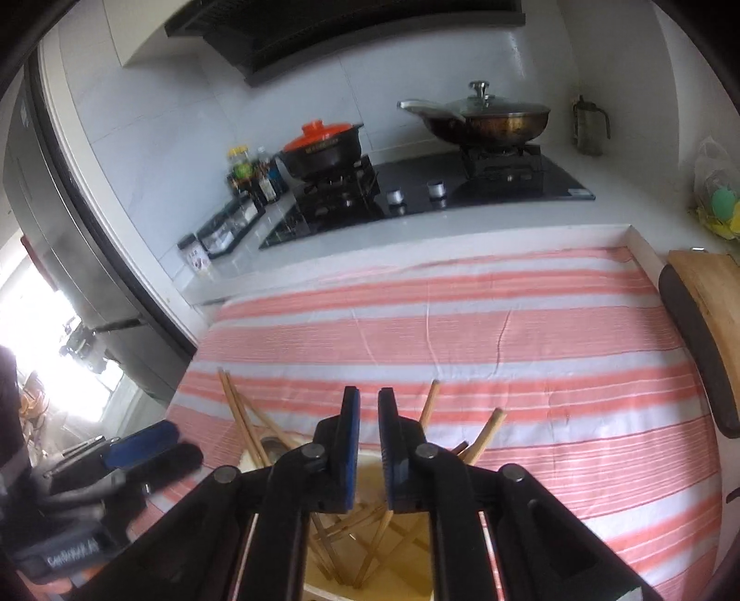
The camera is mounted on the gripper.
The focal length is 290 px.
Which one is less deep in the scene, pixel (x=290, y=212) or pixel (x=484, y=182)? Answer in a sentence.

Of pixel (x=290, y=212) and pixel (x=484, y=182), the camera is closer to pixel (x=484, y=182).

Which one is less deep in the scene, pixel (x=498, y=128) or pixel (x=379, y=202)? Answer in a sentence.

Of pixel (x=498, y=128) and pixel (x=379, y=202), the camera is closer to pixel (x=498, y=128).

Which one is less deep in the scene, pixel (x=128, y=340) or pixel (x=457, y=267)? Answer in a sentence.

Of pixel (x=128, y=340) and pixel (x=457, y=267), the camera is closer to pixel (x=457, y=267).

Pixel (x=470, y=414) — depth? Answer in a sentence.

The camera is separated from pixel (x=470, y=414) by 28.5 centimeters.

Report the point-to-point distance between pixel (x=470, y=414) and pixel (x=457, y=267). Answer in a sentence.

The 3D distance between pixel (x=470, y=414) and pixel (x=457, y=267) comes to 25.6 centimeters.

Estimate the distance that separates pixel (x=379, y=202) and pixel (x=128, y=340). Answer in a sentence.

Going straight from pixel (x=379, y=202) to pixel (x=128, y=340) covers 110.1 centimeters.

